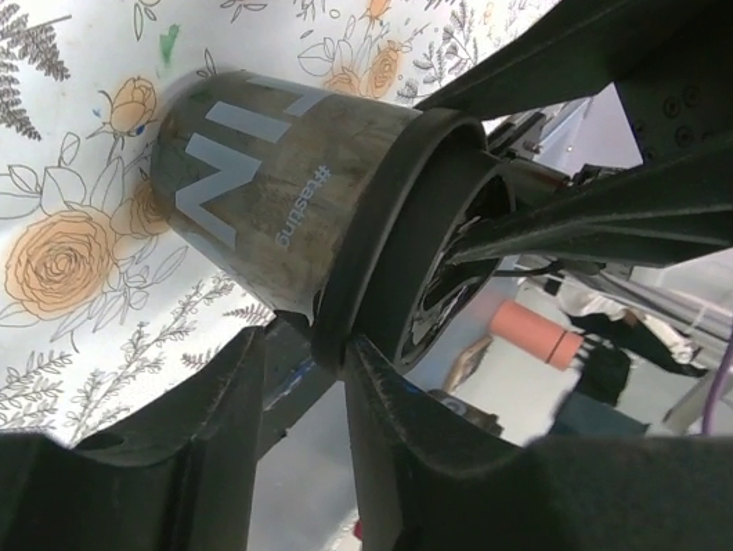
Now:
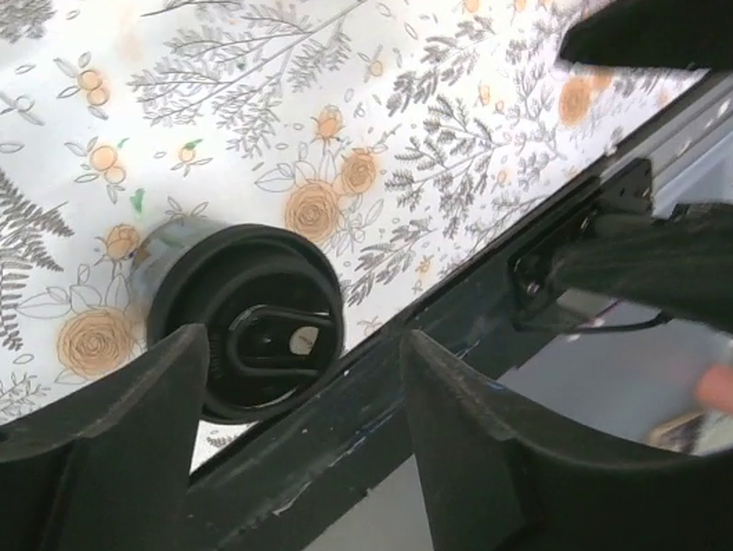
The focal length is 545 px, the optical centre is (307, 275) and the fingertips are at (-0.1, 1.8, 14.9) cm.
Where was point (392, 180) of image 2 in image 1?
[403, 90]
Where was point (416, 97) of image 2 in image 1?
out of view
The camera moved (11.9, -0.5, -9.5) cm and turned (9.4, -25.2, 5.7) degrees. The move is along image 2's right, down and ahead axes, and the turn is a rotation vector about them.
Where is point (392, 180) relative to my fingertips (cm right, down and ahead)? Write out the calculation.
Match in image 1: (403, 90)
Lens distortion: small
With the camera's turn undone = (403, 90) rotated by (-9.4, 25.2, -5.7) degrees = (660, 139)
Shift in x = 660 - 392 = 268 px
Pixels from centre = 660 - 307 = 353 px
Depth = (focal length * move right - pixels from centre * move ahead) / shift = (545 * 11.9 - 353 * (-9.5)) / 268 = (6485.5 - (-3353.5)) / 268 = 9839 / 268 = 36.7 cm
Right of the camera = (x - centre x) * depth / focal length = (392 - 307) * 36.7 / 545 = 5.7 cm
Down from the camera = (y - centre y) * depth / focal length = (180 - 275) * 36.7 / 545 = -6.4 cm
From the fingertips = (right, down, depth) - fingertips = (5.7, -6.4, 36.7) - (-0.1, 1.8, 14.9) = (5.8, -8.2, 21.8) cm
Between the fingers? no
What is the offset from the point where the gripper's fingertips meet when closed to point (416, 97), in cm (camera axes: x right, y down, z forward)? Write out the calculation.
Match in image 1: out of view, so can't triangulate
Depth ≈ 35.8 cm
Right of the camera = (x - centre x) * depth / focal length = (416 - 307) * 35.8 / 545 = 7.2 cm
Down from the camera = (y - centre y) * depth / focal length = (97 - 275) * 35.8 / 545 = -11.7 cm
From the fingertips = (right, down, depth) - fingertips = (7.2, -11.7, 35.8) - (-0.1, 1.8, 14.9) = (7.3, -13.5, 20.9) cm
Between the fingers? no
